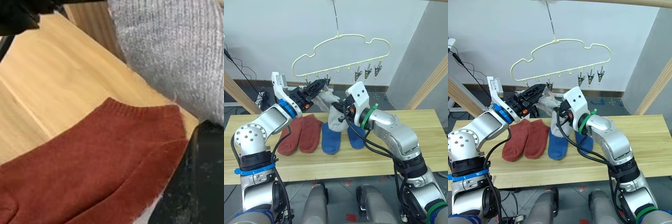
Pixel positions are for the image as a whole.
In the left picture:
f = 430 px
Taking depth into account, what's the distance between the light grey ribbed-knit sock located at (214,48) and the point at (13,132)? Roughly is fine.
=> 34 cm
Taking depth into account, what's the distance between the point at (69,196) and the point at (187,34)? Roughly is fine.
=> 26 cm
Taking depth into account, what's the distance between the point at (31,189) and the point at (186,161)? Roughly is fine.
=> 29 cm
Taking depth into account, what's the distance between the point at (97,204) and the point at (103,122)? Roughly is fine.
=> 8 cm
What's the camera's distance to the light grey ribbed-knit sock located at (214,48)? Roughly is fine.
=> 9 cm
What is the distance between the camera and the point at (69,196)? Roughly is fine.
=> 34 cm
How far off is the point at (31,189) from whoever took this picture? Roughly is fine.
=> 35 cm
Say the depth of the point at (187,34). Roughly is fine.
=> 9 cm
